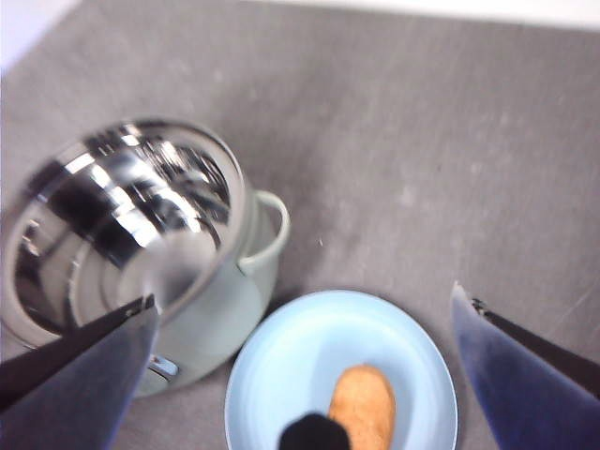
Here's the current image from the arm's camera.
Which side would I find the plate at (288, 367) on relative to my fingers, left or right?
left
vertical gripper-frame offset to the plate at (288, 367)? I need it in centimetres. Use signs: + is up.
-20.6
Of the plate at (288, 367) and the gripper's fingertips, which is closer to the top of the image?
the gripper's fingertips
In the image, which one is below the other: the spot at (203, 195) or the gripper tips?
the gripper tips
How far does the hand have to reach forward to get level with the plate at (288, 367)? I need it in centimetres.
21.6
